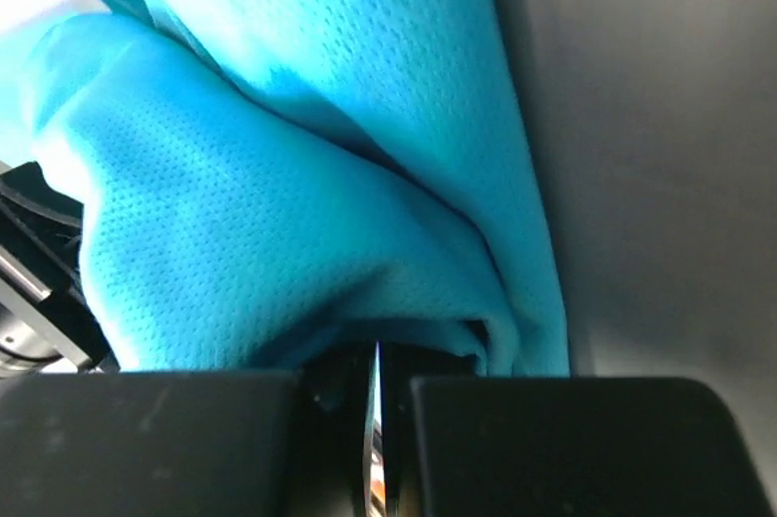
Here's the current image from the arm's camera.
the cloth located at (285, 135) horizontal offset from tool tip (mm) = 16 to the left
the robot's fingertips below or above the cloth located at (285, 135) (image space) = below
